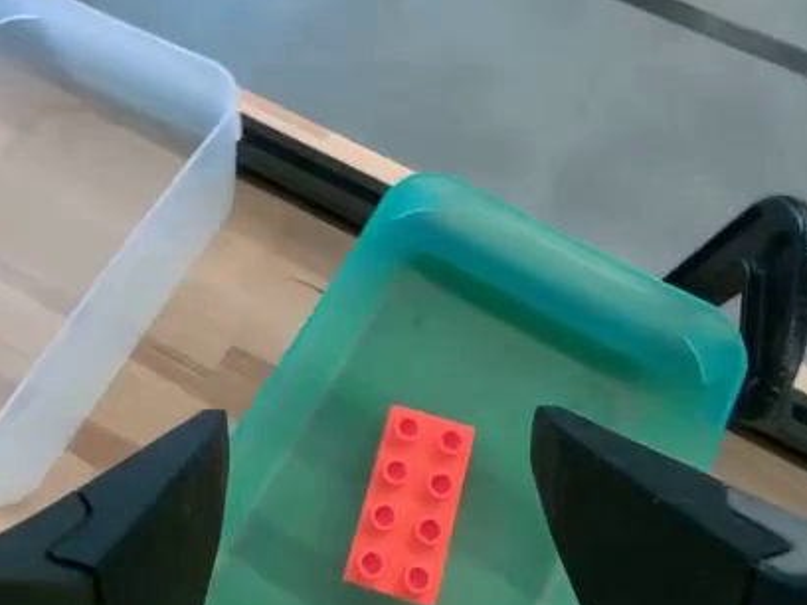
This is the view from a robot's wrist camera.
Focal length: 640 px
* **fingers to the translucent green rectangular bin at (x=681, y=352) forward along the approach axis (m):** 0.113
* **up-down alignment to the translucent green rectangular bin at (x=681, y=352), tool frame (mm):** down by 33
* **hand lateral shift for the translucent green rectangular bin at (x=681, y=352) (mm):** right by 116
